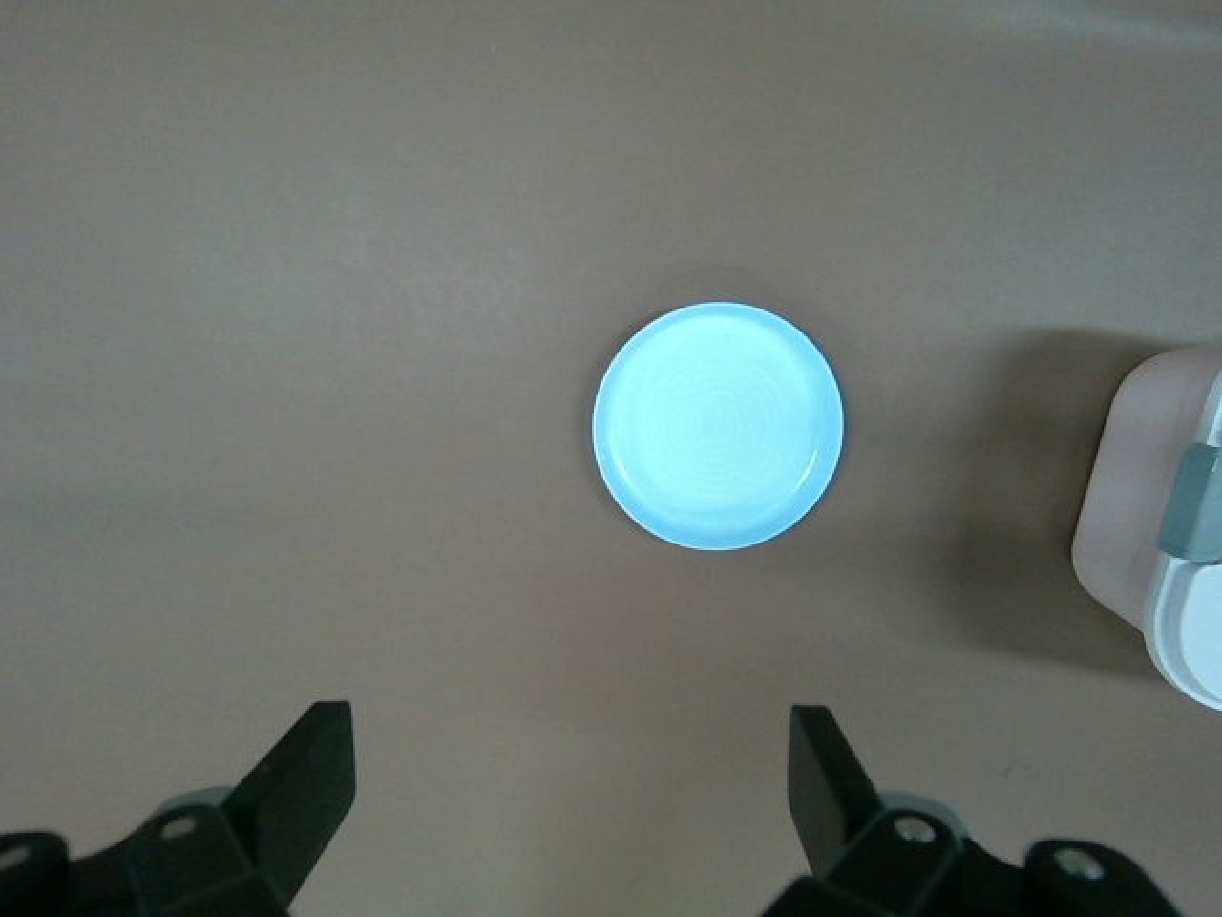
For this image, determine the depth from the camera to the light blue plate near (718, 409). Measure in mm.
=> 563 millimetres
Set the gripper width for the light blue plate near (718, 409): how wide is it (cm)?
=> 18.7 centimetres
